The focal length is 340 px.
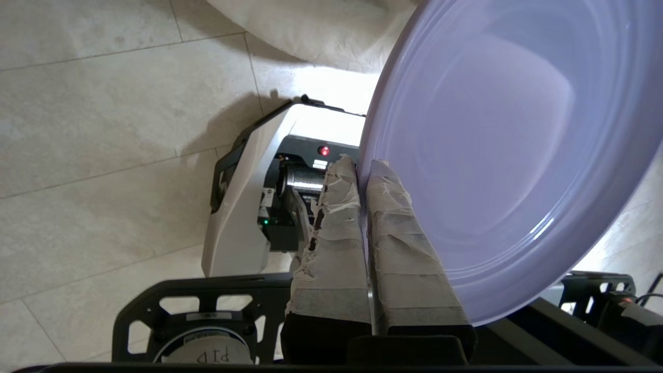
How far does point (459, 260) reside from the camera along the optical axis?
0.650 feet

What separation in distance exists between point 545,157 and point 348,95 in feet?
3.498

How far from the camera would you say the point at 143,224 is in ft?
3.713

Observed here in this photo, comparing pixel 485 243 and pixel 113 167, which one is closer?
pixel 485 243

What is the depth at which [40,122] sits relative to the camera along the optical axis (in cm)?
93.8

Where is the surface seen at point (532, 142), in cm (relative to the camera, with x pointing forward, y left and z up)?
(18.8, -11.2, 2.7)

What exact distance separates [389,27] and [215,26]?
0.563 metres

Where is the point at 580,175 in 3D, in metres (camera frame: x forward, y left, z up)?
(0.198, -0.148, 0.008)

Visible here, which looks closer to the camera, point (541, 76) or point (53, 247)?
point (541, 76)

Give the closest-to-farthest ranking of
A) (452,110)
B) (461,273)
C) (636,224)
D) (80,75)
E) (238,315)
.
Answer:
(452,110), (461,273), (238,315), (80,75), (636,224)

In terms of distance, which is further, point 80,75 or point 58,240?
point 58,240

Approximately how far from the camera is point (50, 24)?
34.17 inches

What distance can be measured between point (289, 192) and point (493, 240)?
860 mm

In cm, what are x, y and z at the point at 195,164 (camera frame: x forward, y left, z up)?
(111.7, 45.3, 8.5)

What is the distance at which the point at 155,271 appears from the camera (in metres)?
1.205

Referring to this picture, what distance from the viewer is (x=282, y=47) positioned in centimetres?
73.5

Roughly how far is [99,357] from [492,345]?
4.689ft

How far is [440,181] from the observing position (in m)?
0.179

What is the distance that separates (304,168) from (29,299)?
39.94 inches

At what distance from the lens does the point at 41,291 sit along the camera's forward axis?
3.619 feet

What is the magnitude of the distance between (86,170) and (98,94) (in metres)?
0.236

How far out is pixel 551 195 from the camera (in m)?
0.203

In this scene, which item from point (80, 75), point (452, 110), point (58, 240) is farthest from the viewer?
point (58, 240)
